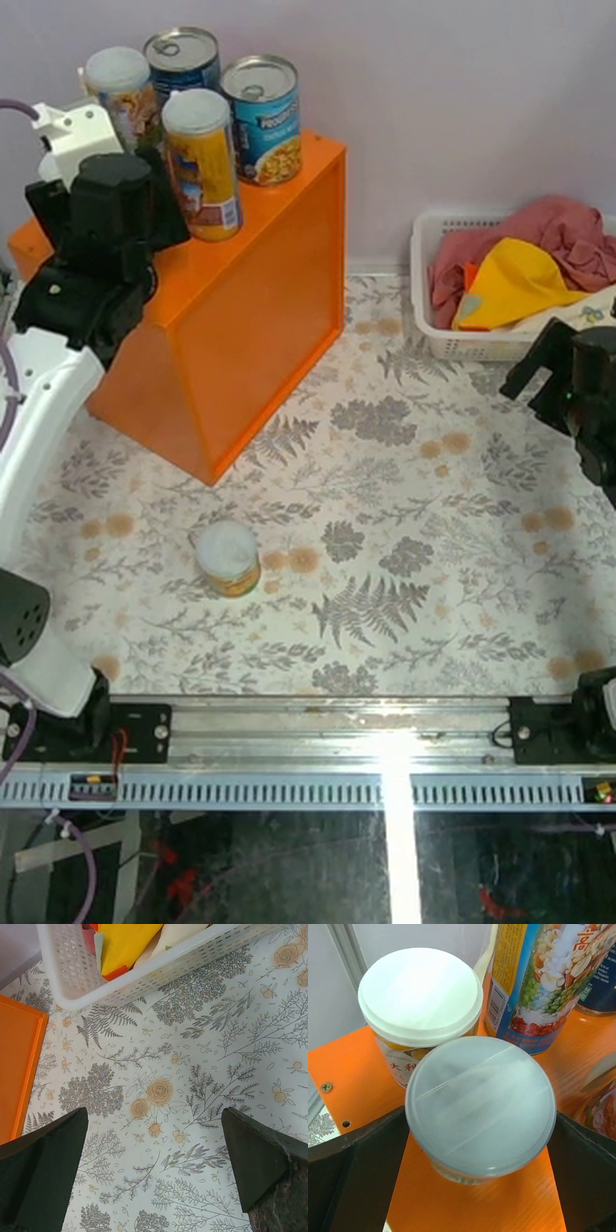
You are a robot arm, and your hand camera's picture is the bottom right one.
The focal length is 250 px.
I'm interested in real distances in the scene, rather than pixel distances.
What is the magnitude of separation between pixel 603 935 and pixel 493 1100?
0.098 metres

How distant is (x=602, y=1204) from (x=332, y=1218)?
0.083 m

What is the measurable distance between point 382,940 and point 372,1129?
47.2cm

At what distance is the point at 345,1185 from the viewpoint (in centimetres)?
8.3

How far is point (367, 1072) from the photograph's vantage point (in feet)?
0.627

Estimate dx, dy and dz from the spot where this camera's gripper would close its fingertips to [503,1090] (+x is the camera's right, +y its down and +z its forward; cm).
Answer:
(1.2, -1.5, -3.7)

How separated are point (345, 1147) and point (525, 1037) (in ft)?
0.456

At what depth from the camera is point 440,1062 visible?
0.387 feet

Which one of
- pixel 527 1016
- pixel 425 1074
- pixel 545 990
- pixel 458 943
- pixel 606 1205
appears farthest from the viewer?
pixel 458 943

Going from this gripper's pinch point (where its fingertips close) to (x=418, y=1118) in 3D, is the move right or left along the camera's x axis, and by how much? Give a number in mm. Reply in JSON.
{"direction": "left", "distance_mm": 25}

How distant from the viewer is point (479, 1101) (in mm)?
109

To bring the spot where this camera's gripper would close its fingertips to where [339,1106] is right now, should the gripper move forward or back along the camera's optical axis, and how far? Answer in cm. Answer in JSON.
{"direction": "forward", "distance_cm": 3.0}

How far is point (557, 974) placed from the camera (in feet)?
0.427

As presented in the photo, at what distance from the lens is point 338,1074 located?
0.623 ft

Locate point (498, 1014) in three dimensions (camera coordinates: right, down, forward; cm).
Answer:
(2.7, -4.7, 18.5)

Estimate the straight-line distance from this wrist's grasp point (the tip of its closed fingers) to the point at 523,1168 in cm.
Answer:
5.6

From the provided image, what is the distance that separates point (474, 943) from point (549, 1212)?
1.299 feet

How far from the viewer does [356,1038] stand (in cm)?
20.4

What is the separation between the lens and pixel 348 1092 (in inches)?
7.22

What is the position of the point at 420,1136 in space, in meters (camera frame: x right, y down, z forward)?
(-0.017, 0.024, 0.102)

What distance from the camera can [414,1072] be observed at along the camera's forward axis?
0.117 meters

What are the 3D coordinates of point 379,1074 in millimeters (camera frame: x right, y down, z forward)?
(-61, -3, 191)

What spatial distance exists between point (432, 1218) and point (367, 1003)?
0.413 ft

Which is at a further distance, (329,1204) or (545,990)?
(545,990)

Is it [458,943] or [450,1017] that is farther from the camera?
[458,943]

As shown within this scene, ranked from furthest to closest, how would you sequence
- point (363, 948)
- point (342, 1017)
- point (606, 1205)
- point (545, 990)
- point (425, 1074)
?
point (342, 1017) > point (363, 948) > point (545, 990) > point (425, 1074) > point (606, 1205)

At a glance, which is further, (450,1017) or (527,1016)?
(527,1016)
